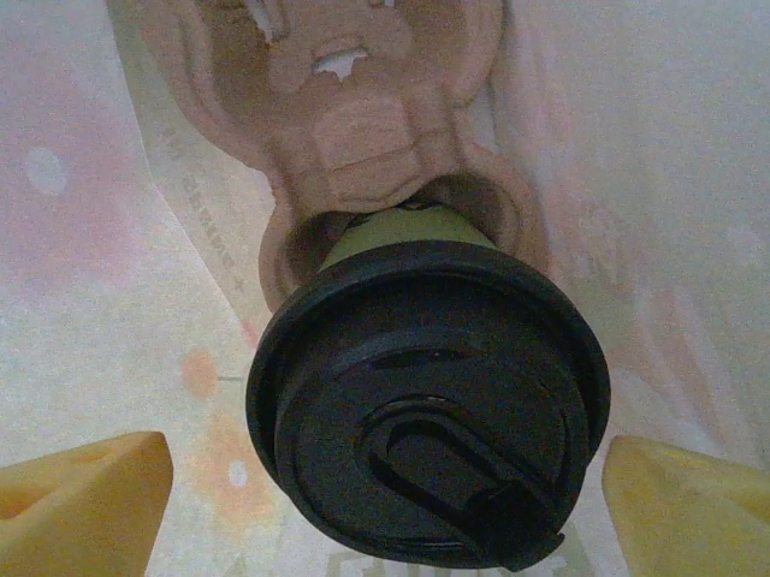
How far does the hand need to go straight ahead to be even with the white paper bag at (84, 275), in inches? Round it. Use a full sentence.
The forward distance from the fingertips along the gripper's axis to the white paper bag at (84, 275) is 5 inches.

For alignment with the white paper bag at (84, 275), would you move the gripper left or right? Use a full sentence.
The white paper bag at (84, 275) is positioned to the gripper's left.

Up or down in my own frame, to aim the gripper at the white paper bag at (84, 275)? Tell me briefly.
The gripper should go down.

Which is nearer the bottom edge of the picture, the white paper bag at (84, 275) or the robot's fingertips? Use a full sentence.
The robot's fingertips are closer to the bottom edge than the white paper bag at (84, 275).

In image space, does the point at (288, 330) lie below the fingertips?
No.

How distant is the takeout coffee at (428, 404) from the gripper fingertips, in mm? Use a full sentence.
The takeout coffee at (428, 404) sits 13 millimetres from the gripper's fingertips.

